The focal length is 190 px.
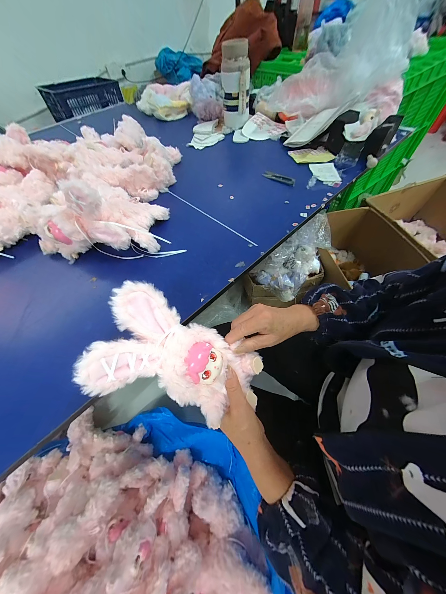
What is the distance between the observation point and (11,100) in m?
1.31

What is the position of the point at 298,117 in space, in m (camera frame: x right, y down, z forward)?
(0.259, -0.619, 0.661)

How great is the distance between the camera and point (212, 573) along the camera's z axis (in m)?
0.44

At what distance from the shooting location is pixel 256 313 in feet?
0.92

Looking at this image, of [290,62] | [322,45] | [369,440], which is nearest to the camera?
[369,440]

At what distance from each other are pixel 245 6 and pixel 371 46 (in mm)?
480

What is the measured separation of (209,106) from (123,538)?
4.246 ft

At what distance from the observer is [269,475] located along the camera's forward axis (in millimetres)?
236

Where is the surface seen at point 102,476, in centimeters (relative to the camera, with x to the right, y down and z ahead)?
(-34.9, 52.1, 55.6)

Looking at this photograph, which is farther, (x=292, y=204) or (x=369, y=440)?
(x=292, y=204)

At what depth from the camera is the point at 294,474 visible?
0.26m

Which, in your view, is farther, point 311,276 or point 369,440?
point 311,276

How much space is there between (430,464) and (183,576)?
0.60 m

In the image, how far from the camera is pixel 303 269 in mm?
681

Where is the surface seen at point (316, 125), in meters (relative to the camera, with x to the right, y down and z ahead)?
(0.299, -0.547, 0.612)

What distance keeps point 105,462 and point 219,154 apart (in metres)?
1.05

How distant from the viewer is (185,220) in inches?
18.79

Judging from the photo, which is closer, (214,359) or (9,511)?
(214,359)

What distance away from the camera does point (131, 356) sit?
0.22 metres

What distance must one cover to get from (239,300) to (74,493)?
754 millimetres

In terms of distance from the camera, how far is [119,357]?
21.7 centimetres

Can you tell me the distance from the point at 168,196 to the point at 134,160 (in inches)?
7.76

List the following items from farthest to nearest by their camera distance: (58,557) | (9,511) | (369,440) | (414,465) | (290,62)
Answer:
(290,62)
(9,511)
(58,557)
(369,440)
(414,465)
